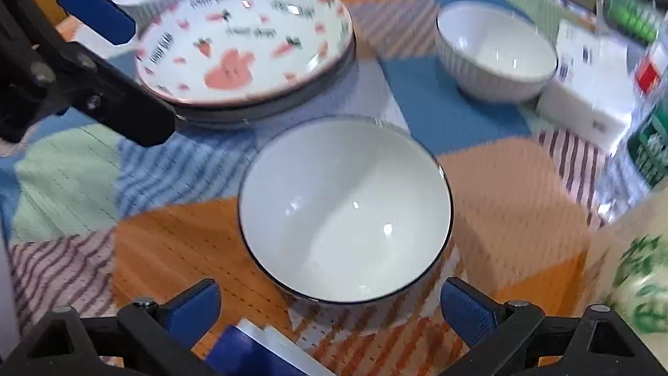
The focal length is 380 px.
Prompt: Is the bowl seen at column 347, row 204 more than 6 cm in width? Answer in JSON.
Response: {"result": true}

Prompt: depth from camera for the bowl seen at column 347, row 204
(in centimeters) Answer in JSON.
Response: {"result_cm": 26.3}

Prompt: distance from camera to the white plate seen at column 243, row 42 (centimeters)? Answer in JSON.
Response: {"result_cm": 33.8}

